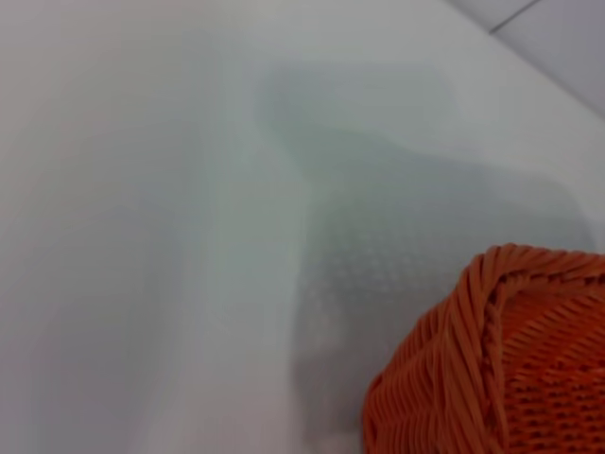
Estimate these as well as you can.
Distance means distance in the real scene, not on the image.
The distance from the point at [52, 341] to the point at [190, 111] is 114 mm.
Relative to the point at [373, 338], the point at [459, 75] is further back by 109 mm.
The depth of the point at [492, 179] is 372 mm.
